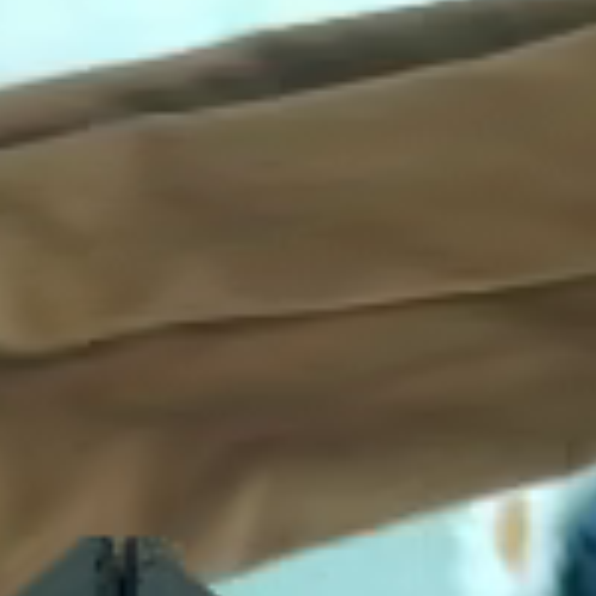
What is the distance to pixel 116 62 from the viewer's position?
1.390 feet

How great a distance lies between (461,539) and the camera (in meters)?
0.622

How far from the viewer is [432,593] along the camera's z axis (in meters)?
0.599

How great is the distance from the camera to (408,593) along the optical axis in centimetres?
58.3

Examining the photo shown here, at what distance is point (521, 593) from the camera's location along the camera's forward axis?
2.197ft

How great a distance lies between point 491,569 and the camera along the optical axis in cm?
64.7
